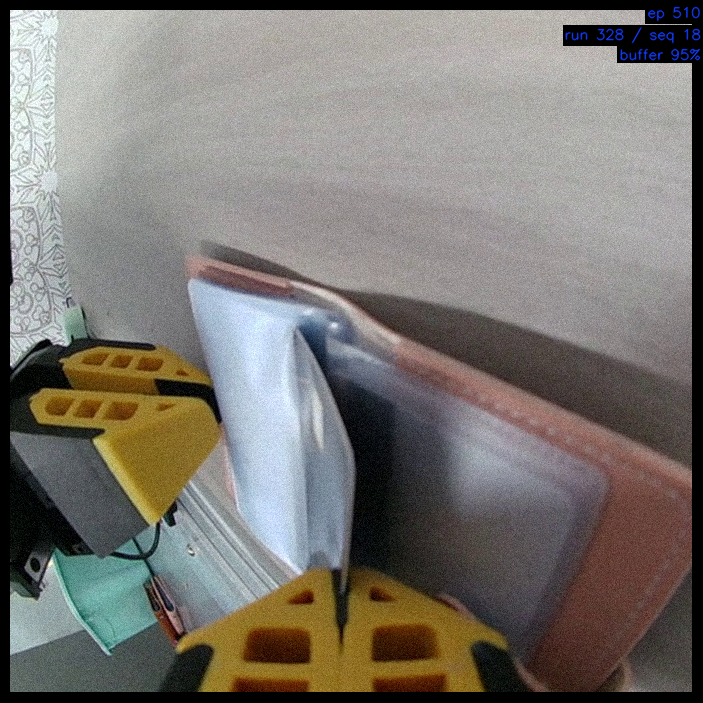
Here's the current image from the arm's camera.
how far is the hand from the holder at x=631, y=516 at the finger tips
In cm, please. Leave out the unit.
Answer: 5.8
